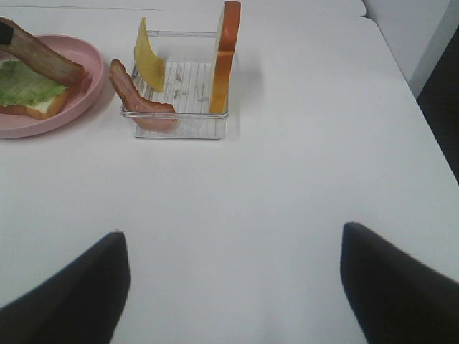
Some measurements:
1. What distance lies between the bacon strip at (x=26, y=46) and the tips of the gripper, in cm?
44.7 centimeters.
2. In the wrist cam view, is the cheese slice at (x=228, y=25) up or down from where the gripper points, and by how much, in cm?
6.8 centimeters up.
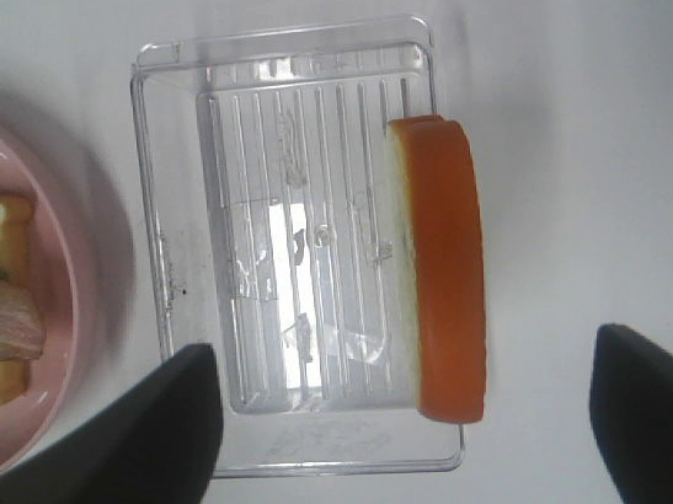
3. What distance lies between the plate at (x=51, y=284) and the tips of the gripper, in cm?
27.4 centimeters.
